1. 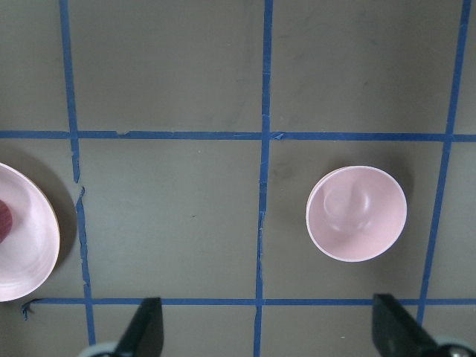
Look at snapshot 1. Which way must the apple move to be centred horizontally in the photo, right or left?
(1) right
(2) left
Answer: (1) right
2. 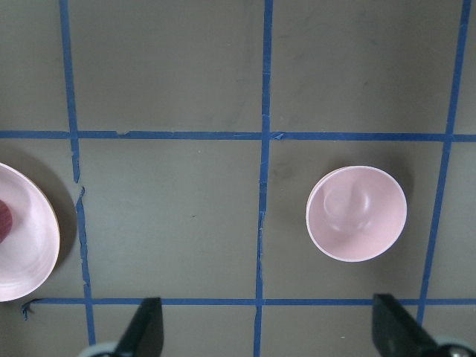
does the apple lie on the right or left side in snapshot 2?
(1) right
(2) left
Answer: (2) left
